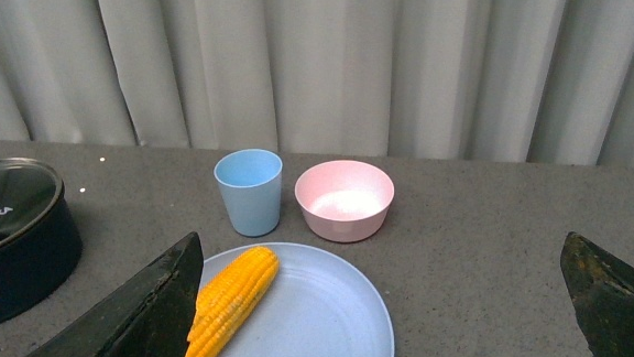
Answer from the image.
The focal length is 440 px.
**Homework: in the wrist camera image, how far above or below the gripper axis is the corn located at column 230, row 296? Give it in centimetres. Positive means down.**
24.3

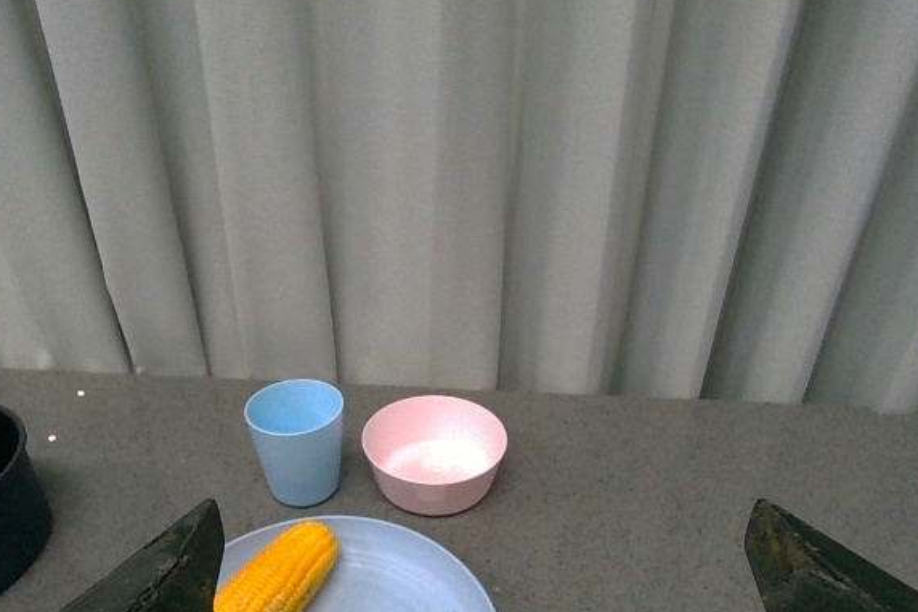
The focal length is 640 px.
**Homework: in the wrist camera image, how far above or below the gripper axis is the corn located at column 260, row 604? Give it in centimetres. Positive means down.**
24.2

